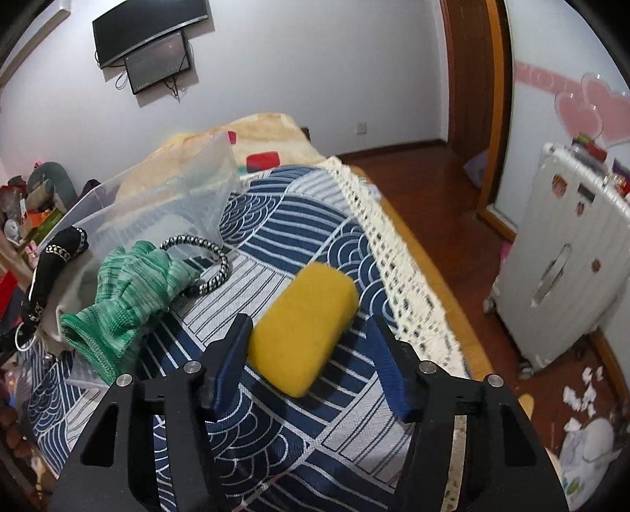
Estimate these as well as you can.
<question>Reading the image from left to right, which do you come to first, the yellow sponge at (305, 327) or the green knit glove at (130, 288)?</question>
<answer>the green knit glove</answer>
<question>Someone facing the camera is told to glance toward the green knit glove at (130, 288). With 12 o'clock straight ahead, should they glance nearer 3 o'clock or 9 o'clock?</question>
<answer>3 o'clock</answer>
